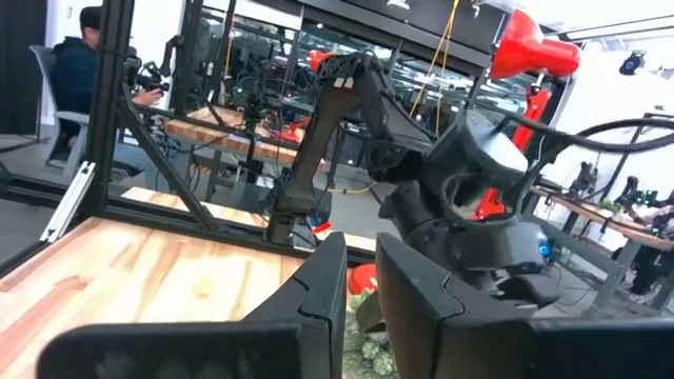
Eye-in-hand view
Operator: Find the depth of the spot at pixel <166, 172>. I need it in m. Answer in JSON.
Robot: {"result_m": 0.648}
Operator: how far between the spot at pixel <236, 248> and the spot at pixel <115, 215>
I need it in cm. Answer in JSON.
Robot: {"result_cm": 23.9}
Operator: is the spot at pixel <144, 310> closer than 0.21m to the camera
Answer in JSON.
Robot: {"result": false}
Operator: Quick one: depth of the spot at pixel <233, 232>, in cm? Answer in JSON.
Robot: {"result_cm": 71.7}
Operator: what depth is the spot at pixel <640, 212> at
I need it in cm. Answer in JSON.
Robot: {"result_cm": 304.5}
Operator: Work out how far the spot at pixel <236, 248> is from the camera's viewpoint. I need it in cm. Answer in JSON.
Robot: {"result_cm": 69.9}
